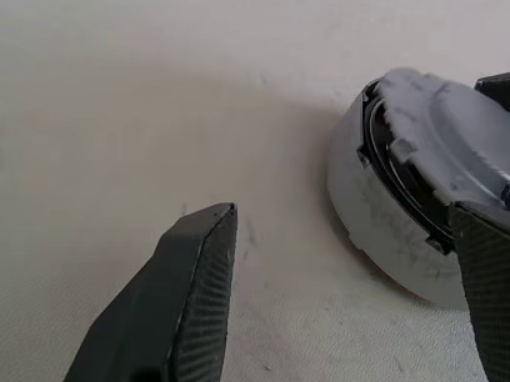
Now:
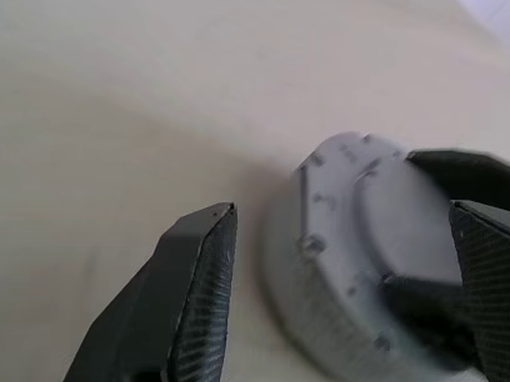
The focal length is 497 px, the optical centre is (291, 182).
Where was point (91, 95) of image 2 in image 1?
[150, 61]
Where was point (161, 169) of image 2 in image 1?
[226, 122]
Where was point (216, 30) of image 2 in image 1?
out of view
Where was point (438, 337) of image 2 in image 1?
out of view
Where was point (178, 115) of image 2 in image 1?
[232, 70]
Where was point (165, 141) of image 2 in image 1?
[225, 96]
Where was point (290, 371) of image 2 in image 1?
[377, 294]
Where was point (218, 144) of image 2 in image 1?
[274, 92]
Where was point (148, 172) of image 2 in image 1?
[215, 127]
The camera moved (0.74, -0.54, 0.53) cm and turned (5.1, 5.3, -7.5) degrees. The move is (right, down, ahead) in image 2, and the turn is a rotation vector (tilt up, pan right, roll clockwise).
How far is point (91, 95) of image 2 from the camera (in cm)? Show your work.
Same point in image 1: (150, 61)
Lens distortion: small
Corrected for the turn = (150, 61) rotated by (-5.1, -5.3, 7.5) degrees = (117, 84)
Shift in x = 117 − 91 = 26 px
Pixels from centre = 117 − 291 = -174 px
Depth = (focal length × move right − pixels from centre × move ahead) / shift = (497 × 0.74 − (-174) × 0.53) / 26 = (367.78 − (-92.22)) / 26 = 460 / 26 = 17.7 cm
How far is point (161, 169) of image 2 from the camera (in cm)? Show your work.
Same point in image 1: (226, 122)
Lens distortion: small
Corrected for the turn = (226, 122) rotated by (-5.1, -5.3, 7.5) degrees = (185, 155)
Shift in x = 185 − 161 = 24 px
Pixels from centre = 185 − 291 = -106 px
Depth = (focal length × move right − pixels from centre × move ahead) / shift = (497 × 0.74 − (-106) × 0.53) / 24 = (367.78 − (-56.18)) / 24 = 423.96 / 24 = 17.7 cm
